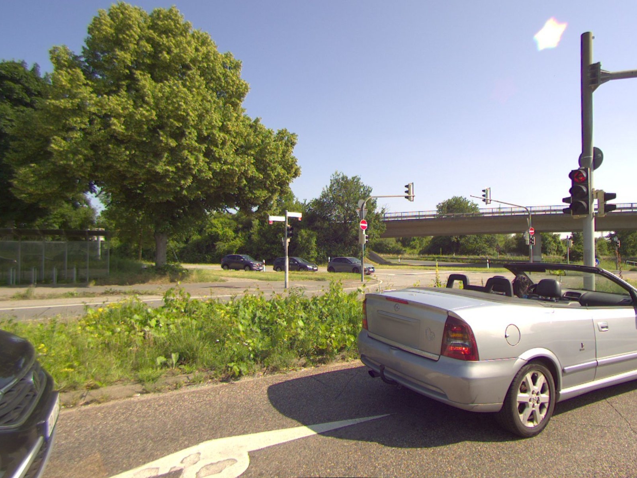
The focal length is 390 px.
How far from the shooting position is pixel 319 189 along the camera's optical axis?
5012 cm

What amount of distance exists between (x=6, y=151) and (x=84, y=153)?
5.93 meters

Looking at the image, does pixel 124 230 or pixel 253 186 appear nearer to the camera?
pixel 253 186

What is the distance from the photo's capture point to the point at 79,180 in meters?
18.6

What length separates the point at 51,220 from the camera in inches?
1150

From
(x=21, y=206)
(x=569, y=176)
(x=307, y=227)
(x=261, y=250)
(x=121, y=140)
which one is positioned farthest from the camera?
(x=261, y=250)

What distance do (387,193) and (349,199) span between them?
1018 inches

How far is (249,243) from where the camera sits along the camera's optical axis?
53.1 m

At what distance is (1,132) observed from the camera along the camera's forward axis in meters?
23.8

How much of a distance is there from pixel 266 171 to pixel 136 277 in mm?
8410

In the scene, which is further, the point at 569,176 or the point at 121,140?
the point at 121,140

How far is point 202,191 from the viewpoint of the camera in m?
22.8

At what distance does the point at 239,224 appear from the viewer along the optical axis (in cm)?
5747

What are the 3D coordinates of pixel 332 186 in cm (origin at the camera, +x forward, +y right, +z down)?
(5022, 183, -647)

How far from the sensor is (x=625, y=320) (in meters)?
3.74

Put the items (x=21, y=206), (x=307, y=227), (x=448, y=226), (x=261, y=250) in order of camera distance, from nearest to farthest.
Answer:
(x=21, y=206) → (x=307, y=227) → (x=261, y=250) → (x=448, y=226)

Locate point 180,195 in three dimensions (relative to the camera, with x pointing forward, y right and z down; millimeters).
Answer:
(22681, -7768, -2349)

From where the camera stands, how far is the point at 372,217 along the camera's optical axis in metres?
50.3

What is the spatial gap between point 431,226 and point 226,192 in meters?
40.6

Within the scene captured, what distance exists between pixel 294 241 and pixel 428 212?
2017cm

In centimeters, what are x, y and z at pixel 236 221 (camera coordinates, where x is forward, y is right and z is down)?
(5787, -1181, -244)

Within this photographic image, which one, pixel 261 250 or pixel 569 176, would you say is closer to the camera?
pixel 569 176

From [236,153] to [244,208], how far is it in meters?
3.85
